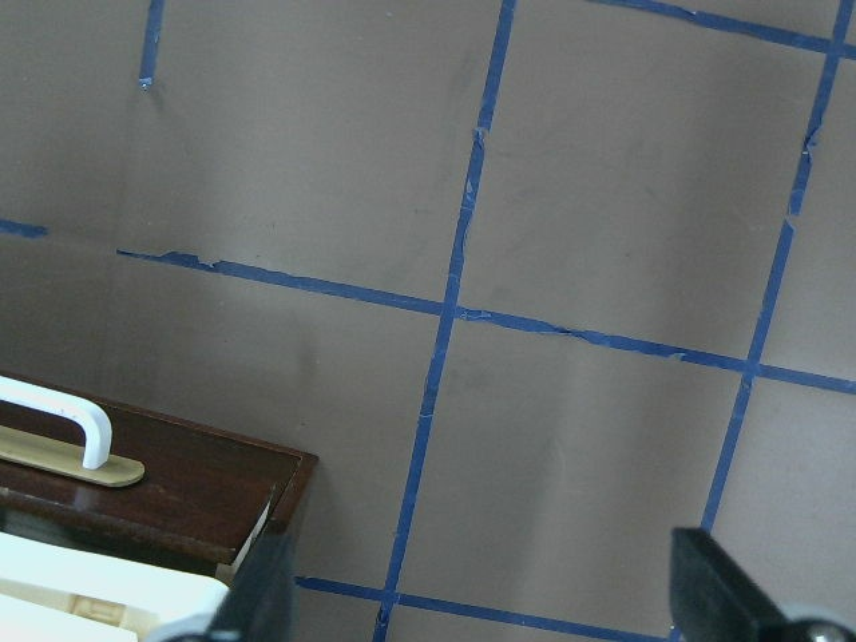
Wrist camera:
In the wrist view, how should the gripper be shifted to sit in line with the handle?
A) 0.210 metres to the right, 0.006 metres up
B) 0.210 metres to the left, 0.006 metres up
B
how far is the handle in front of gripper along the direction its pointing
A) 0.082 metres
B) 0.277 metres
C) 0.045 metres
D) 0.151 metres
D
